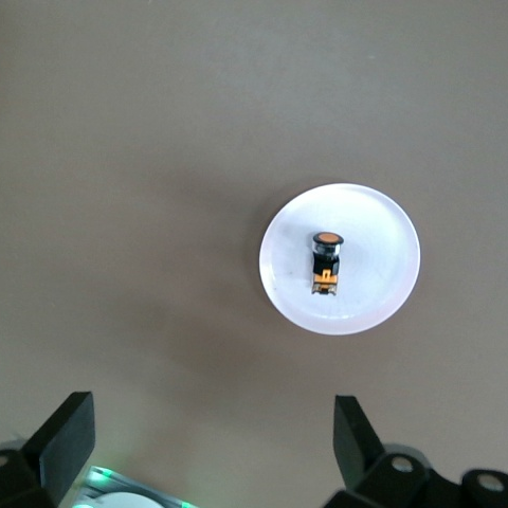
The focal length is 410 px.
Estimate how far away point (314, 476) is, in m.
0.592
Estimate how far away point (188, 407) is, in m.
0.578
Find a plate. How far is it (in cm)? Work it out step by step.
Location: (380, 258)
Opposite edges: (259, 259), (419, 259)
Span in pixels = 419 - 259 = 160 px
True span ≈ 18.6 cm
Distance = focal length * true span / span in pixels = 410 * 18.6 / 160 = 47.7 cm
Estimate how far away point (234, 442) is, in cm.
58.7
